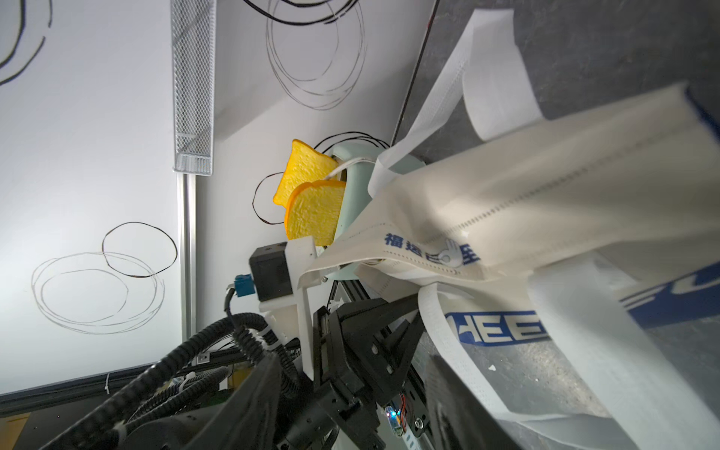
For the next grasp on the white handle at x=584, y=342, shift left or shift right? I'm going with right.
